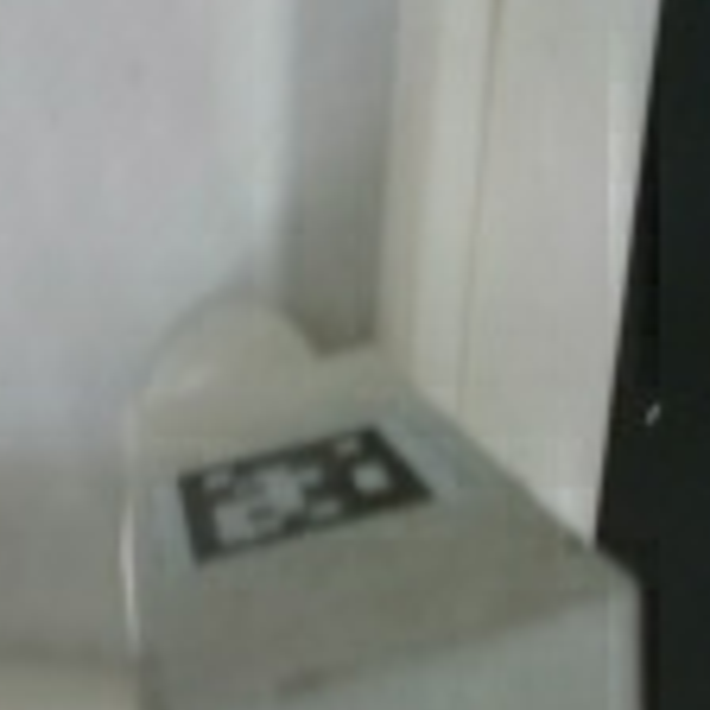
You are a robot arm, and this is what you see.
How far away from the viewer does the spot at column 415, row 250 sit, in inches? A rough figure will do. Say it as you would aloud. five inches
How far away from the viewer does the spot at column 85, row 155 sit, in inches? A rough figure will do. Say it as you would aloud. six inches
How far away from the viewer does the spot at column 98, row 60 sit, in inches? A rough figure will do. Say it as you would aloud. six inches
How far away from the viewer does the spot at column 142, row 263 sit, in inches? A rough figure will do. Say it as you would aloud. six inches
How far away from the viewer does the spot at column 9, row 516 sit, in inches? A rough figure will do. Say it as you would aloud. six inches
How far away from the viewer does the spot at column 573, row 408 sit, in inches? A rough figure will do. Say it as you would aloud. five inches
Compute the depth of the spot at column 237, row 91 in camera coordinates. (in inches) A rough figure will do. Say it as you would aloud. six inches
